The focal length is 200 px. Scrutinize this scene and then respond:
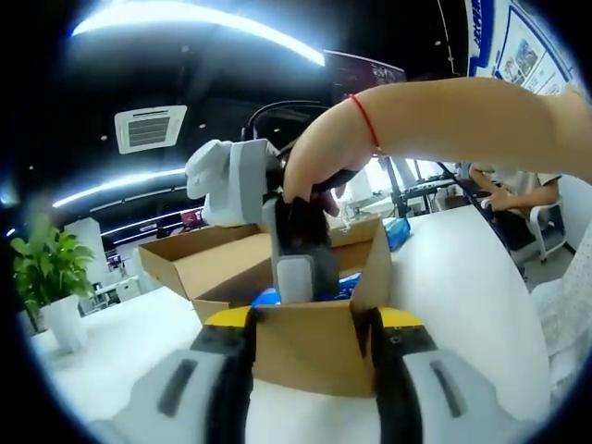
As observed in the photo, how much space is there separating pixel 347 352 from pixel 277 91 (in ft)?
10.396

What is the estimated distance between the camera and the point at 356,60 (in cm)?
68.1

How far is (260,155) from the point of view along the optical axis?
0.125 meters

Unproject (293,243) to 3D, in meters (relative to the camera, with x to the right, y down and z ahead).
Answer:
(-0.010, 0.012, 0.123)

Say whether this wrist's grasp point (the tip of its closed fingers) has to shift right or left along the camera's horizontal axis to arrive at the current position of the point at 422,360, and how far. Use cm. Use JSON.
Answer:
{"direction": "right", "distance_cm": 4.6}

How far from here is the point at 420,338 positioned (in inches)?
2.78

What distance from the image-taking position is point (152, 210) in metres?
4.489

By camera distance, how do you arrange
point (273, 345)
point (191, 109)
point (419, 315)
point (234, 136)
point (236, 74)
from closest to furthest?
point (273, 345) → point (419, 315) → point (236, 74) → point (191, 109) → point (234, 136)

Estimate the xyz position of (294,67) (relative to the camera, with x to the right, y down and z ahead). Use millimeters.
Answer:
(-205, -2100, 1979)

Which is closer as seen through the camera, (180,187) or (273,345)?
(273,345)

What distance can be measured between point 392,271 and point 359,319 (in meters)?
0.241

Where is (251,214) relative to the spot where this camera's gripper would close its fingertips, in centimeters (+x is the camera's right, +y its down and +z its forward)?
(-3.7, -5.8, 0.4)

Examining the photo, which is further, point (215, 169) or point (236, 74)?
point (236, 74)

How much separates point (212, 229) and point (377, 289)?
0.996 feet

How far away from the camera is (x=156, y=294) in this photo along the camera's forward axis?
62.2cm

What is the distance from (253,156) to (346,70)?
0.882m

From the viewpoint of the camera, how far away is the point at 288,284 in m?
0.117

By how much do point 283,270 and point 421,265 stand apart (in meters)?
0.267

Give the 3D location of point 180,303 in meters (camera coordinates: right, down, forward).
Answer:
(-0.368, 0.225, 0.433)

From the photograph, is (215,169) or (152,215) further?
(152,215)

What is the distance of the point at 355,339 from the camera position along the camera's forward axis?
87 mm

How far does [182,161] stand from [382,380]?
166.66 inches

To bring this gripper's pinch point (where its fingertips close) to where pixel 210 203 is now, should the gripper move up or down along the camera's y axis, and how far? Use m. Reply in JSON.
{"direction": "up", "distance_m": 0.066}

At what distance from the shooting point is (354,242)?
1.183ft

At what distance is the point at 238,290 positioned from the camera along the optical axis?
0.627ft

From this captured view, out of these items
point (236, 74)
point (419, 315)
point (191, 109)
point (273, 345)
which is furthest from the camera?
point (191, 109)

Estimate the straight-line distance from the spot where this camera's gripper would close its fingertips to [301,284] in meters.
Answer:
0.016
